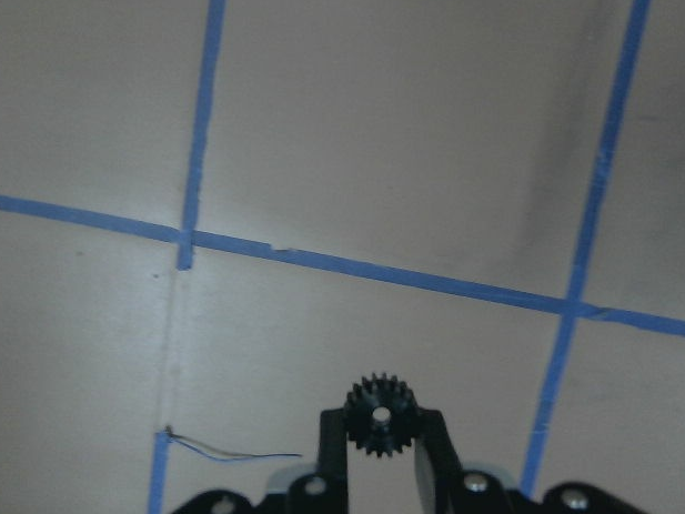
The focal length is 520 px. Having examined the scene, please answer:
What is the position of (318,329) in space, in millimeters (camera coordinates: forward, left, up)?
(337, 16, -47)

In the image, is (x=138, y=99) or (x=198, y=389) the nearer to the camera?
(x=138, y=99)

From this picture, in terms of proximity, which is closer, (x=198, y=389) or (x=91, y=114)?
(x=91, y=114)

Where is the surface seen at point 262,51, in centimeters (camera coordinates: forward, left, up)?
(31.2, 4.8, 12.4)

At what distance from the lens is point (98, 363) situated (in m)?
0.352

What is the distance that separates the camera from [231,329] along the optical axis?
341 mm

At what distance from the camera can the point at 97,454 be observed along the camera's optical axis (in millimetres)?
363

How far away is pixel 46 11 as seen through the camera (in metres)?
0.318

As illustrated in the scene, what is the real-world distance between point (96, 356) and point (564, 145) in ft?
1.090

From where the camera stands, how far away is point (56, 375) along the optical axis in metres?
0.356

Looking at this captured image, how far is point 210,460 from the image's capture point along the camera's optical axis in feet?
1.172

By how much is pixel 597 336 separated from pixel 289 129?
0.233 metres

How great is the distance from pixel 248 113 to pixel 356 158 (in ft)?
0.238

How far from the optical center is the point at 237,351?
1.127ft

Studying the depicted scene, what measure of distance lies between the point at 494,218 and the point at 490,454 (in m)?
0.157

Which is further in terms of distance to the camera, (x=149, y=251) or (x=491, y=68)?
(x=149, y=251)

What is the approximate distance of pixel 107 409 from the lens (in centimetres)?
35.7

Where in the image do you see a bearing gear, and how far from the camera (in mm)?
(381, 412), 155 mm
